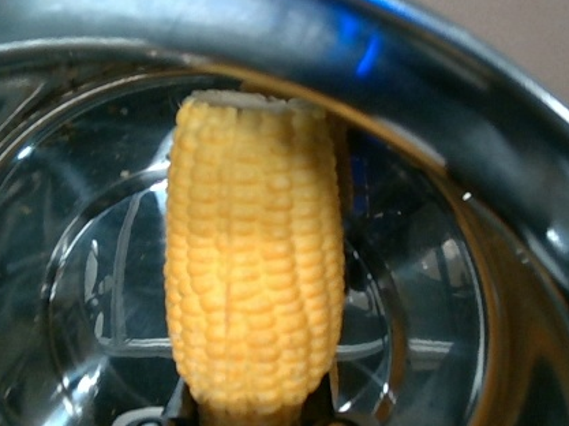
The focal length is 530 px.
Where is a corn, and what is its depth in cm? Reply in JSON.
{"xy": [255, 288], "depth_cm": 12.1}
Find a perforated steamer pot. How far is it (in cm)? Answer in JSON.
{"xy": [534, 318], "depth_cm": 15.1}
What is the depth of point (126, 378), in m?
0.205
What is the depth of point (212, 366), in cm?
12.7
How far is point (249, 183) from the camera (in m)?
0.116
